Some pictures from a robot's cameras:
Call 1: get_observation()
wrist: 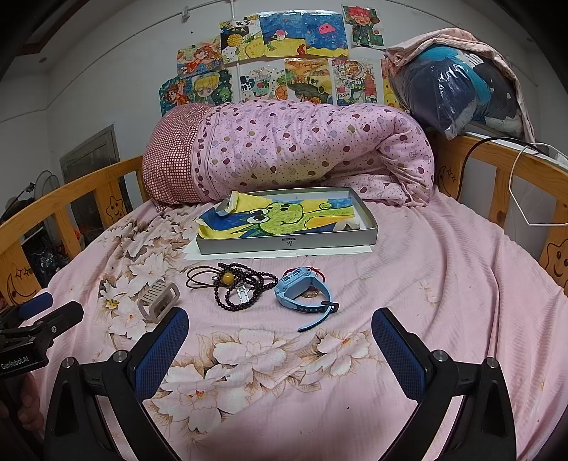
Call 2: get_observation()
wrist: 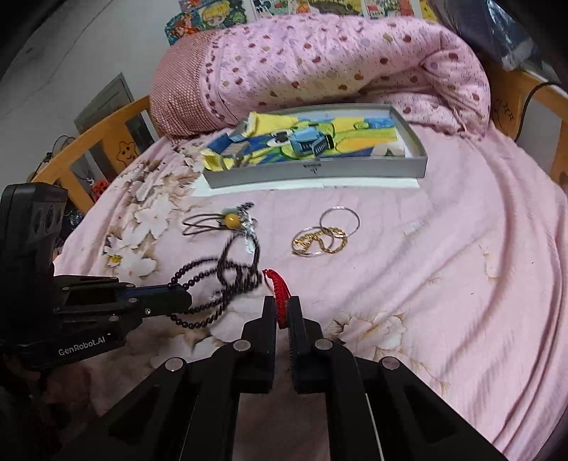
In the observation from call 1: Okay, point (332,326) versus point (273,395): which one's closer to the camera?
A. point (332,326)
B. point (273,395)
B. point (273,395)
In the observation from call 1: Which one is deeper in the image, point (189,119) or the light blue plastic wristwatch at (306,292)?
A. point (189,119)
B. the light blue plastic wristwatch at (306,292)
A. point (189,119)
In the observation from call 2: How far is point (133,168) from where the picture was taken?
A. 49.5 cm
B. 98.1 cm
A. 49.5 cm
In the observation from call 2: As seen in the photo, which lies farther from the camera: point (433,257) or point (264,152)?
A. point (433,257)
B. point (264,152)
B. point (264,152)
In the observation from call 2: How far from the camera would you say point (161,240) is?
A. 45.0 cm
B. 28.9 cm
B. 28.9 cm
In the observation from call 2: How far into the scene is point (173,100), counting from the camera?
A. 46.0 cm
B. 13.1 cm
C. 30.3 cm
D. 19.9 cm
A. 46.0 cm
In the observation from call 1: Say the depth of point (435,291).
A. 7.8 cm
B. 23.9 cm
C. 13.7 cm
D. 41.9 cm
B. 23.9 cm
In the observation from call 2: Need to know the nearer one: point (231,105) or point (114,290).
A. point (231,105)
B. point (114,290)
B. point (114,290)
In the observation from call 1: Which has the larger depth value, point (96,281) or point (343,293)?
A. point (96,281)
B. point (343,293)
A. point (96,281)
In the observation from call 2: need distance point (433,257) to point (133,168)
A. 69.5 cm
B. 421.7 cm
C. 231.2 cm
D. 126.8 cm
A. 69.5 cm
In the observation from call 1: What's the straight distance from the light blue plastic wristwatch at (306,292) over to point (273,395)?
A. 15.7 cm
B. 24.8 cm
A. 15.7 cm
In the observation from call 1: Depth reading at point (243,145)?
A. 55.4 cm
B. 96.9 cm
A. 55.4 cm
